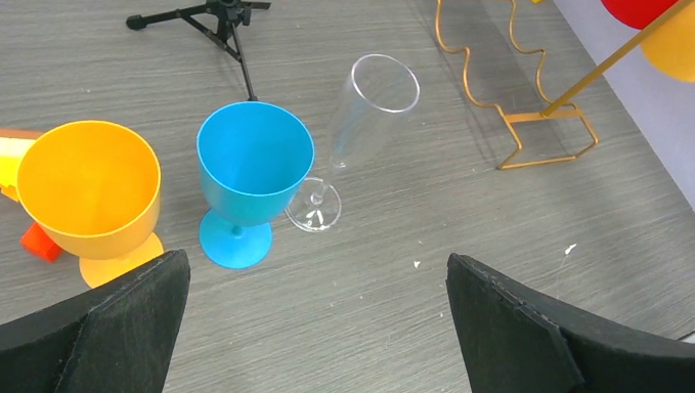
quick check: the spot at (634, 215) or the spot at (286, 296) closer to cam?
The spot at (286, 296)
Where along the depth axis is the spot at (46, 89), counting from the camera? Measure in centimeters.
~45.7 centimeters
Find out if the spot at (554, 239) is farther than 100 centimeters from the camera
Nope
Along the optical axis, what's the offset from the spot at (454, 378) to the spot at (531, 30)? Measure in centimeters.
~33.5 centimeters
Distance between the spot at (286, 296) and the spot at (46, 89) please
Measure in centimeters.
~33.9 centimeters
